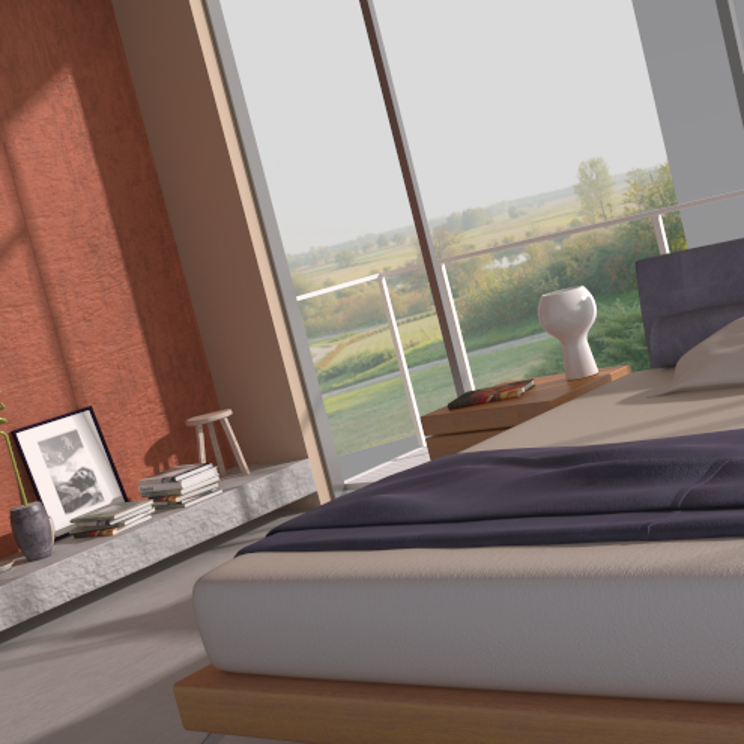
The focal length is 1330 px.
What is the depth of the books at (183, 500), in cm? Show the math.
Edges: (154, 507), (221, 489)
True size ≈ 33.9 cm
Apparent size = √((221 − 154)² + (507 − 489)²) = 69 px
Depth = focal length × true size ÷ apparent size = 1330 × 33.9 ÷ 69 = 653.4 cm
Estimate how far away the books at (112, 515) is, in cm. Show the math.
Edges: (76, 529), (150, 503)
True size ≈ 36.8 cm
Apparent size = √((150 − 76)² + (529 − 503)²) = 78 px
Depth = focal length × true size ÷ apparent size = 1330 × 36.8 ÷ 78 = 627.5 cm
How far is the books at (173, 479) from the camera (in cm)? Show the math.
Edges: (140, 494), (217, 469)
True size ≈ 39.4 cm
Apparent size = √((217 − 140)² + (494 − 469)²) = 81 px
Depth = focal length × true size ÷ apparent size = 1330 × 39.4 ÷ 81 = 646.9 cm
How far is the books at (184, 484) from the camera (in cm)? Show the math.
Edges: (140, 494), (218, 474)
True size ≈ 38.9 cm
Apparent size = √((218 − 140)² + (494 − 474)²) = 81 px
Depth = focal length × true size ÷ apparent size = 1330 × 38.9 ÷ 81 = 638.7 cm
